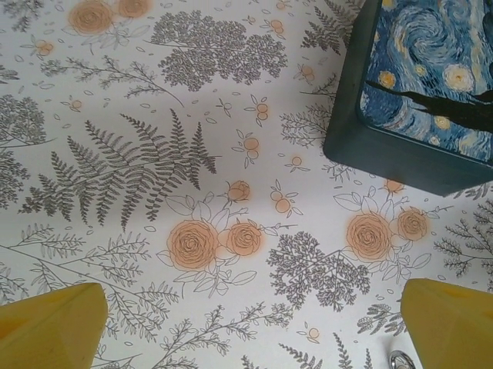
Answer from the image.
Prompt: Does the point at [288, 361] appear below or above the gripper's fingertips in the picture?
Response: below

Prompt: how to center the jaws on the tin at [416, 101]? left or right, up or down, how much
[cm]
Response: right by 11.2 cm and up by 3.5 cm

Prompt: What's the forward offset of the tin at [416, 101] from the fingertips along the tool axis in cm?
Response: 13.9 cm

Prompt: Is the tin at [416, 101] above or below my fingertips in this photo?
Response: above

